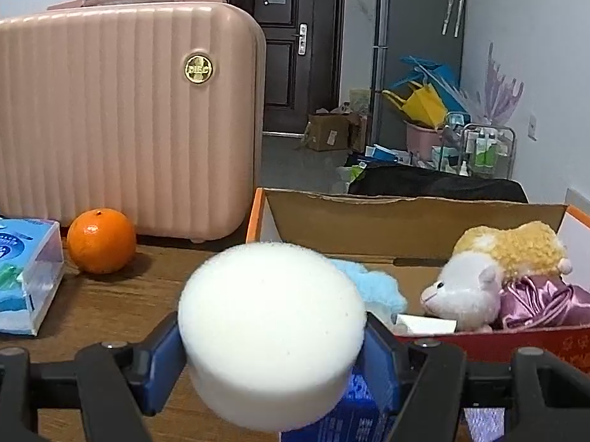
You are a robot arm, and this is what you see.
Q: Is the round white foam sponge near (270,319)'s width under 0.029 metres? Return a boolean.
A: false
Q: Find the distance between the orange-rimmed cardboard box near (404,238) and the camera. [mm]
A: 445 millimetres
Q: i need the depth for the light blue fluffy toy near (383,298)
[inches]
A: 13.0 inches
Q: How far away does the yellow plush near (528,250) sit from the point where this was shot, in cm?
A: 34.6 centimetres
